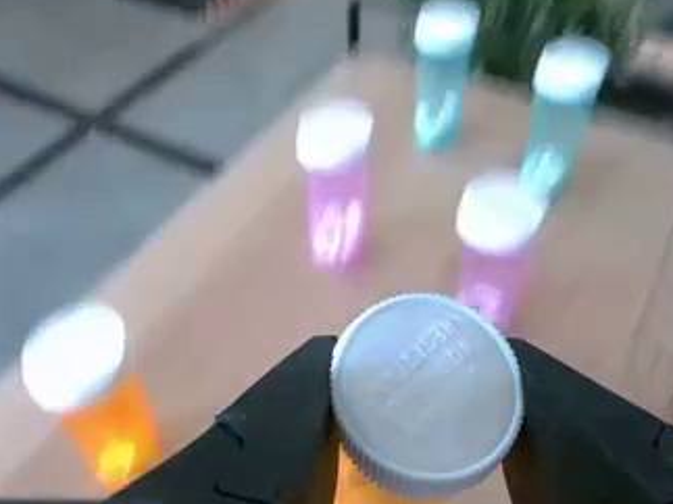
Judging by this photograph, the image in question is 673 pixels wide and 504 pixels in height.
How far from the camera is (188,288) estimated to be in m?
0.273

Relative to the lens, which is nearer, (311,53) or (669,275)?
(669,275)

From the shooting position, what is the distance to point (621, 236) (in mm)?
283

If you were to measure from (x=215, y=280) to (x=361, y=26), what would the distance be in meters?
0.191

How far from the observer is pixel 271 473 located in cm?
6.4

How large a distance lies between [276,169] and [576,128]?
137 mm

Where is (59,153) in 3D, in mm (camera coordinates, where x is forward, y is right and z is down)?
(1950, -785, -281)

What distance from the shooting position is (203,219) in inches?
11.80

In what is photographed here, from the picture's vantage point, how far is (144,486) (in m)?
0.063

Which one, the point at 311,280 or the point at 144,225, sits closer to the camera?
the point at 311,280

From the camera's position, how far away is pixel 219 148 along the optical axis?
1943mm

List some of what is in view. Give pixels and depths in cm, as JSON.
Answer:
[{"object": "orange bottle", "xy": [394, 446], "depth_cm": 8.5}]

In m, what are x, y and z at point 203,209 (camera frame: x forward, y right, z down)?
(0.306, -0.059, -0.019)

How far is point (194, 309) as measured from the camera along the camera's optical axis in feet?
0.868

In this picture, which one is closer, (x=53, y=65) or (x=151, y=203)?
(x=151, y=203)

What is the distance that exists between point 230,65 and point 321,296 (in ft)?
6.920

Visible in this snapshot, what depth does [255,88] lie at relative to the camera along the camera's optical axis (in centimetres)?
215.4

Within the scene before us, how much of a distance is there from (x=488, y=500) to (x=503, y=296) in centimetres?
6.9
